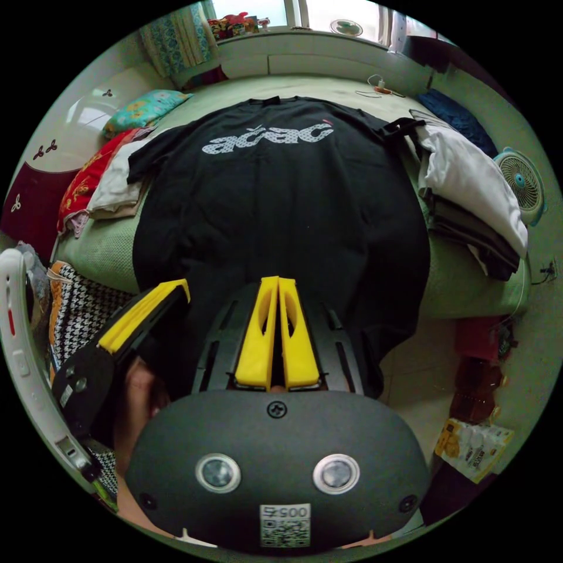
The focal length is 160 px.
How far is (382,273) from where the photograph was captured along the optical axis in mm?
185

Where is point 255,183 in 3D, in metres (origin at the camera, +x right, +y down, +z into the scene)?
(-0.045, -0.162, 0.231)

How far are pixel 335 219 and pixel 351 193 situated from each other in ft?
0.139

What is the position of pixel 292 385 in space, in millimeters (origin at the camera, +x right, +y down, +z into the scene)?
(4, 40, 58)

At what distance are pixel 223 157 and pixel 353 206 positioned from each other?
273 mm

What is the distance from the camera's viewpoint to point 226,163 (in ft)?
0.823

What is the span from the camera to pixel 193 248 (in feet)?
0.732

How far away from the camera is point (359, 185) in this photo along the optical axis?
0.209 m

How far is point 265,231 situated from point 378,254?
14.9 centimetres

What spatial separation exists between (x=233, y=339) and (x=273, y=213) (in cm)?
18.7

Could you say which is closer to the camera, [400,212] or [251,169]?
[400,212]

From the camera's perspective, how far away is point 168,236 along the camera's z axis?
233 millimetres

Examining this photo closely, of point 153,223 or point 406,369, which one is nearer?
point 153,223

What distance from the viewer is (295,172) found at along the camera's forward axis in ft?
0.746

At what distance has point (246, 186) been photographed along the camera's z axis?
0.232 metres

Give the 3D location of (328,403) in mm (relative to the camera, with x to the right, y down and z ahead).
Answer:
(15, 40, 45)

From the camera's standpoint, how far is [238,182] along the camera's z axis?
0.775 feet

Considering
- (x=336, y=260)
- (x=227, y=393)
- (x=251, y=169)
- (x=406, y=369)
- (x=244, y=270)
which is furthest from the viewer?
(x=406, y=369)

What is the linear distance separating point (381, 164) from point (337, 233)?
0.193 m

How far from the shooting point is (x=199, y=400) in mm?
44

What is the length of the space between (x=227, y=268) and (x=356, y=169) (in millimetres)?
259

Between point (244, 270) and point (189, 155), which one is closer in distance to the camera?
point (244, 270)

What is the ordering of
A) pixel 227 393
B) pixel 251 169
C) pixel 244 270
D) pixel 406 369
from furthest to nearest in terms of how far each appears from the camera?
pixel 406 369 > pixel 251 169 > pixel 244 270 > pixel 227 393
